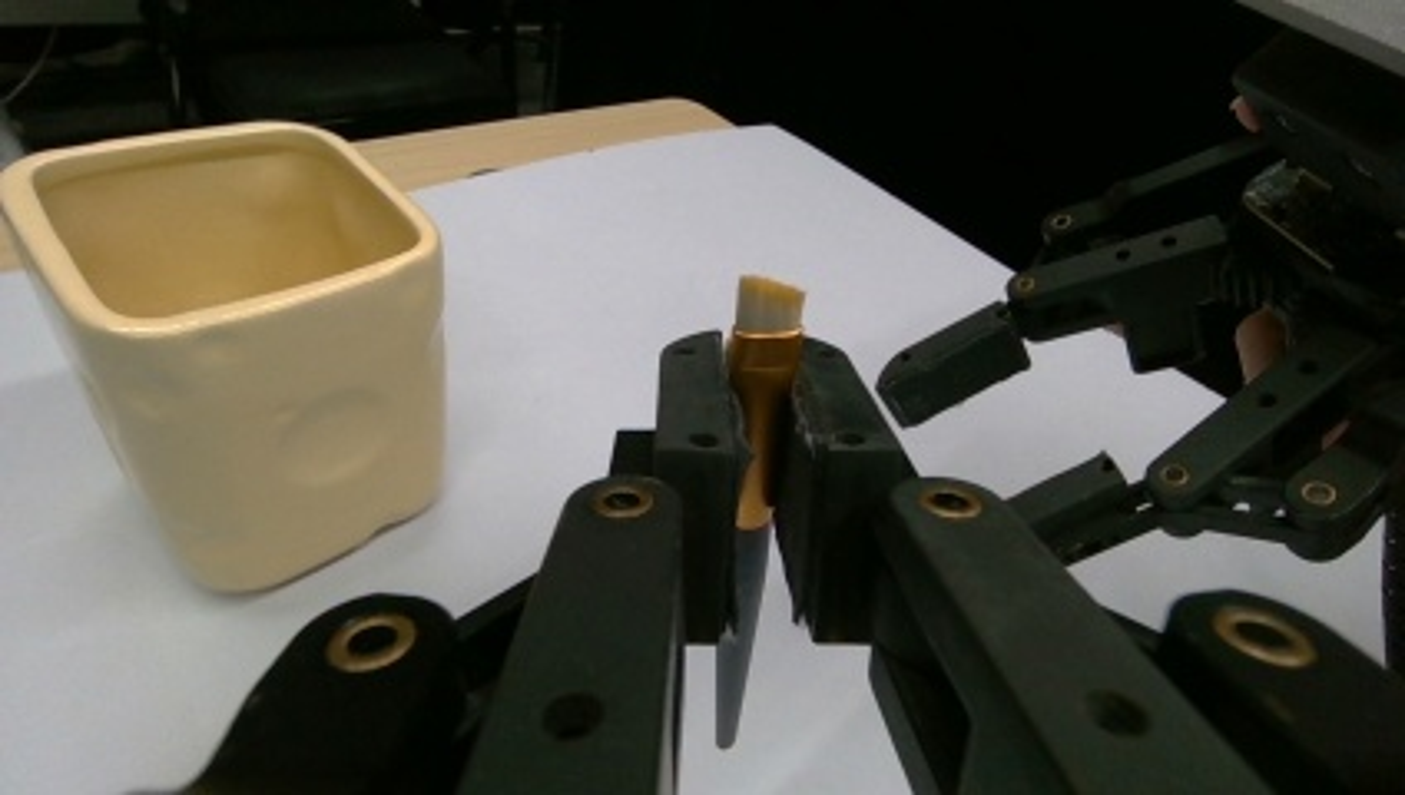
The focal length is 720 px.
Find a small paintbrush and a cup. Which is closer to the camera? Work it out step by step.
Small paintbrush: pixel (760, 412), depth ~ 10.4 cm
Cup: pixel (230, 349), depth ~ 15.8 cm
Comparison: 10.4 < 15.8
Closer to the camera: small paintbrush
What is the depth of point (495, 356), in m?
0.322
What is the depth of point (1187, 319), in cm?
18.5
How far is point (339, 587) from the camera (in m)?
0.230
